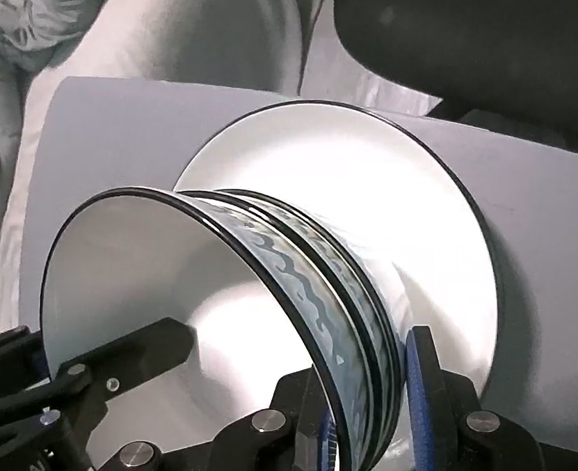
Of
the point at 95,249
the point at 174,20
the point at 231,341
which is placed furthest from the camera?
the point at 174,20

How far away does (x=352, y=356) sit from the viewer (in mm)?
88

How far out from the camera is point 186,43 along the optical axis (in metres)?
0.736

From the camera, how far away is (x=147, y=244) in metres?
0.137

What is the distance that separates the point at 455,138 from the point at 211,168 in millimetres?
116

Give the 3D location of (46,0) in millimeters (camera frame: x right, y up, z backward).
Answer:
(-522, 465, -681)

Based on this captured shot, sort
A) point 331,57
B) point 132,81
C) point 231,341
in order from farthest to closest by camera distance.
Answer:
point 331,57, point 132,81, point 231,341

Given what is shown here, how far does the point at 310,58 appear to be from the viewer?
38.47 inches

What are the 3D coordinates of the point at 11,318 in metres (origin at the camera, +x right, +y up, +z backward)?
(-0.689, -0.194, -0.876)

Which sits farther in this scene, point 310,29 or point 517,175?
point 310,29

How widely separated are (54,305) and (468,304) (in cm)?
13.9

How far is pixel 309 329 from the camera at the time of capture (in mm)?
78

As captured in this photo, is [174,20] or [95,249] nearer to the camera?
[95,249]

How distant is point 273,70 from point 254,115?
81.4cm

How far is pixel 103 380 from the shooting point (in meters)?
0.120

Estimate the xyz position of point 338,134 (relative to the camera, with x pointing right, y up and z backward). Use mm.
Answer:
(19, 39, -164)

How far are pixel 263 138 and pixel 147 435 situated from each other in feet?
0.426

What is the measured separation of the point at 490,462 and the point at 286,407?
42 millimetres

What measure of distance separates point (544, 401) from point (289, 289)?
15.7 centimetres

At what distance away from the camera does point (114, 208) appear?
0.386 feet

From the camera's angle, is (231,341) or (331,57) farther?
(331,57)

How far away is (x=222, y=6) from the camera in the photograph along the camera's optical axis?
2.496ft

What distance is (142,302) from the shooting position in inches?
5.86
